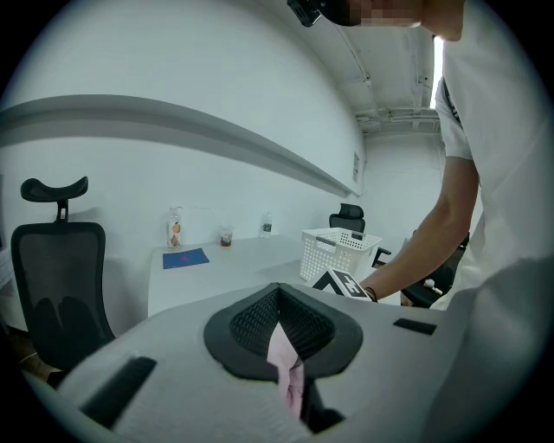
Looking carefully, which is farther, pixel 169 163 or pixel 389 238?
pixel 389 238

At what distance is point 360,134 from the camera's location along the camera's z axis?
2226 mm

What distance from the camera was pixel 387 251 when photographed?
1126 mm

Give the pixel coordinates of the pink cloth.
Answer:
(285, 362)

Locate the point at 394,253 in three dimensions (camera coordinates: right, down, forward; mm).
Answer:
(2505, 699, 2189)

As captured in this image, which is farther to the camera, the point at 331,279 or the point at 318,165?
the point at 318,165

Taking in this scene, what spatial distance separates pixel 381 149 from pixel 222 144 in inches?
129.07

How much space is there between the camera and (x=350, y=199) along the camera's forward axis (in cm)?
246.5

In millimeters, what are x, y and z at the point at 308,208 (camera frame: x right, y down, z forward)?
(387, -156, 1534)

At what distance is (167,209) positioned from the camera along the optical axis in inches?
23.59

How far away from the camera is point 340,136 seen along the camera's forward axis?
5.062 feet

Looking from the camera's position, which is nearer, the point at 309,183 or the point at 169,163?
the point at 169,163

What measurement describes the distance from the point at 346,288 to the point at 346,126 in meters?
2.427

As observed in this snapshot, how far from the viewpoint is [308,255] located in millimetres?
522

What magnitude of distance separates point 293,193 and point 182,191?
3.148 ft

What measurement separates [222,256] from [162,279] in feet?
1.030

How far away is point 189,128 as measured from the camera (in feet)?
1.889

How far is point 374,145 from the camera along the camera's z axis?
2344mm
